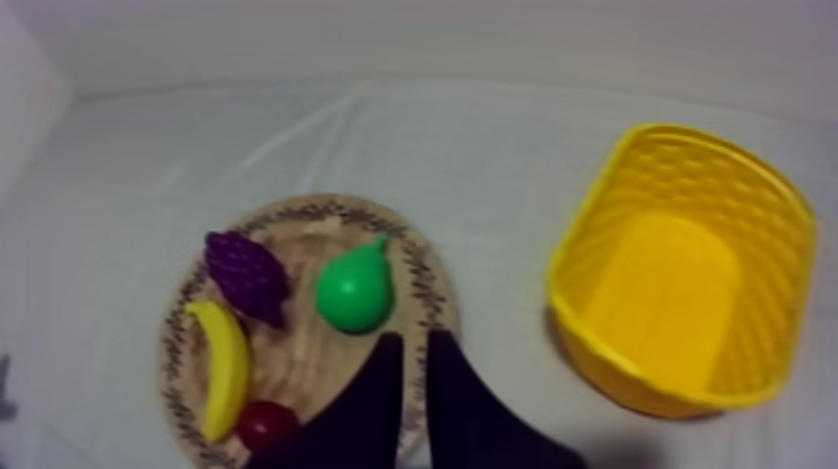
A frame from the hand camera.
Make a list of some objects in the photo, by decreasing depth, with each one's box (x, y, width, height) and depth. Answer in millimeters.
- purple toy grapes: [205, 232, 86, 96]; 410 mm
- round wooden plate: [160, 195, 299, 274]; 407 mm
- yellow plastic basket: [546, 125, 270, 293]; 392 mm
- green toy pear: [315, 236, 79, 98]; 381 mm
- yellow toy banana: [186, 302, 65, 140]; 378 mm
- red toy fruit: [236, 400, 65, 53]; 342 mm

